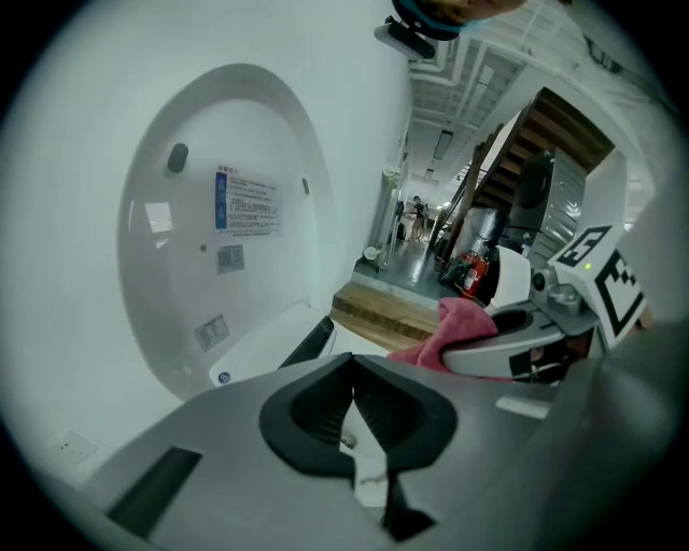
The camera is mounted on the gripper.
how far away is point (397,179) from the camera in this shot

~1.37 metres.

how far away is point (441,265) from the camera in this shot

~2.59 metres.

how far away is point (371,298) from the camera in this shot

~1.28 metres.

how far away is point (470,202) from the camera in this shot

~2.28 metres.

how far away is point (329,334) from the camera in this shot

~0.41 metres.

